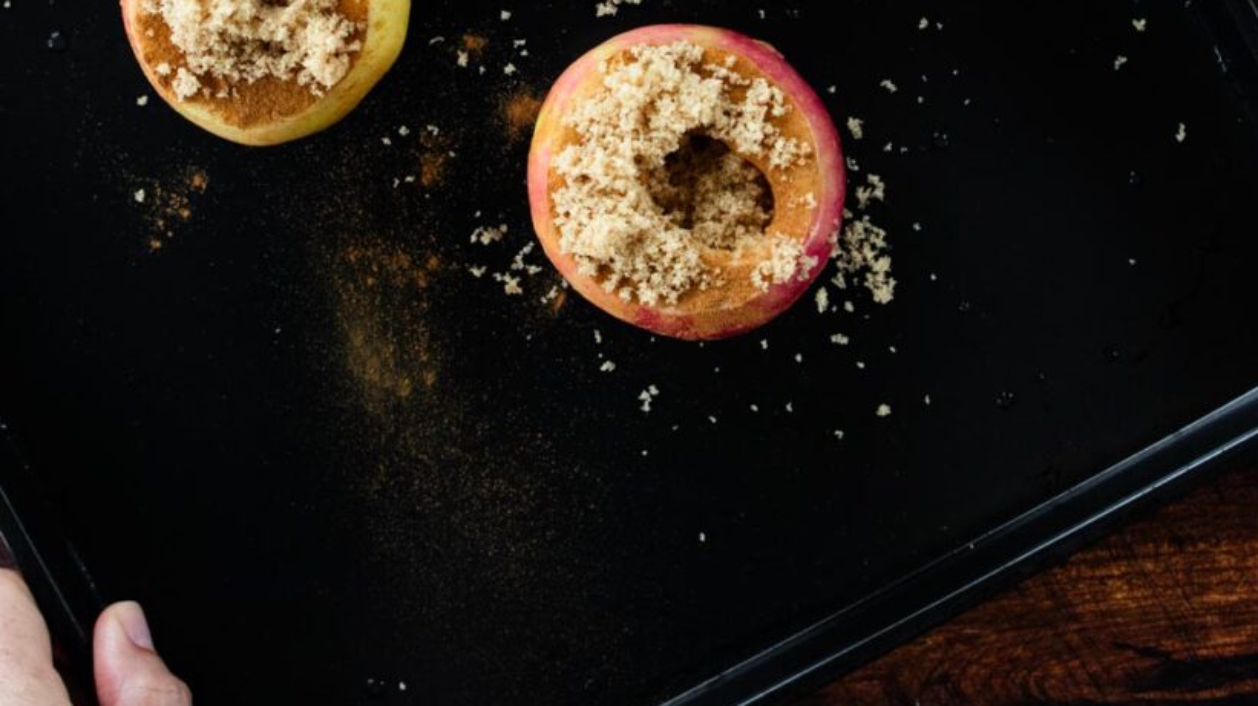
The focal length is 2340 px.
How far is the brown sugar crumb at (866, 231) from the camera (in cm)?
60.7
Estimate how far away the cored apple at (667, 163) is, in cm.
57.0
